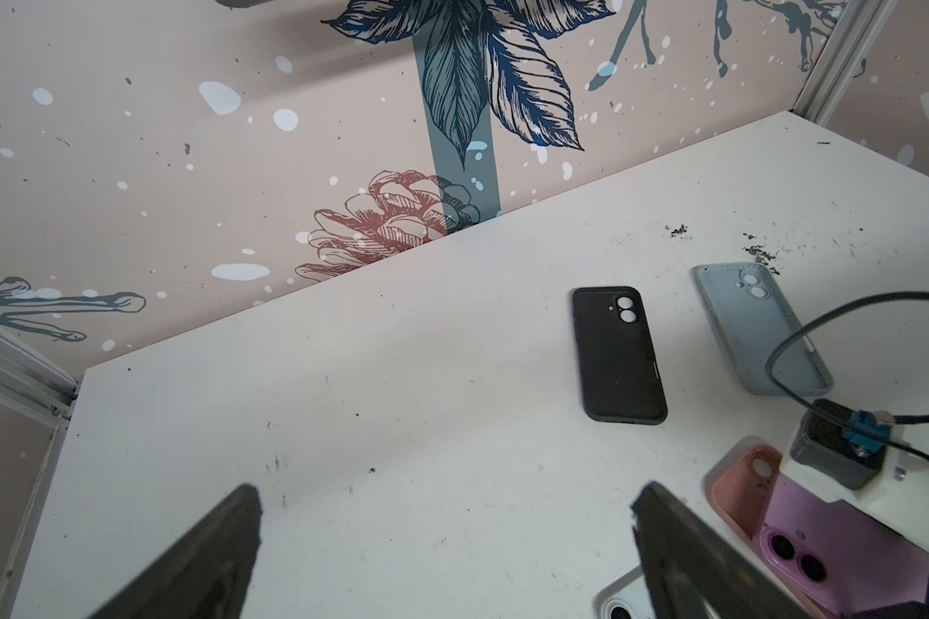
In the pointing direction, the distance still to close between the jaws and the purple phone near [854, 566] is 90 mm.
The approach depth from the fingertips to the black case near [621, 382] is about 236 mm.
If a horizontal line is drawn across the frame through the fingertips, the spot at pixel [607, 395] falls above it.
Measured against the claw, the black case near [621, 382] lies right.
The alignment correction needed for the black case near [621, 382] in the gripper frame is 178 mm right and 169 mm down.
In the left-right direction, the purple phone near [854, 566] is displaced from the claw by 285 mm right.
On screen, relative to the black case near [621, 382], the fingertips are lower.
